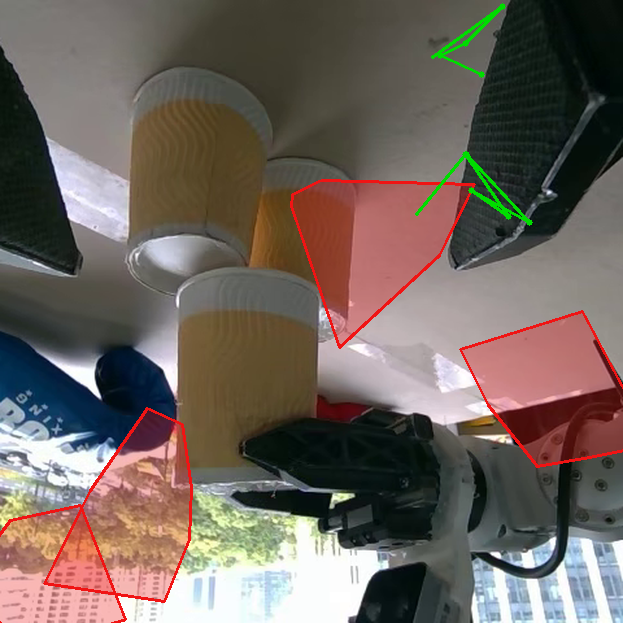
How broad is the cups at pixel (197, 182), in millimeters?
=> 58 mm
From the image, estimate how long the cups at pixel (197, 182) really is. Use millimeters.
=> 88 mm
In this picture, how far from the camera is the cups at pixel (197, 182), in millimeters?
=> 217 mm
